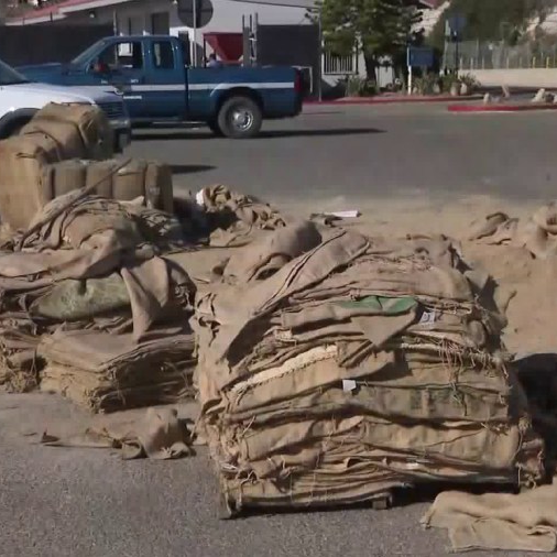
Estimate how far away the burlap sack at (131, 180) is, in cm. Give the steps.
Edges: (131, 160), (131, 200)
Actual size ~ 33.4 cm
Size in pixels = 200 - 160 = 40 px
Focal length ~ 1320 px
Distance from the camera = focal length * actual size / size in pixels = 1320 * 33.4 / 40 = 1102.2 cm
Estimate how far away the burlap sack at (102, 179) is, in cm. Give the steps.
Edges: (108, 159), (108, 198)
Actual size ~ 31.9 cm
Size in pixels = 198 - 159 = 39 px
Distance from the camera = focal length * actual size / size in pixels = 1320 * 31.9 / 39 = 1079.7 cm
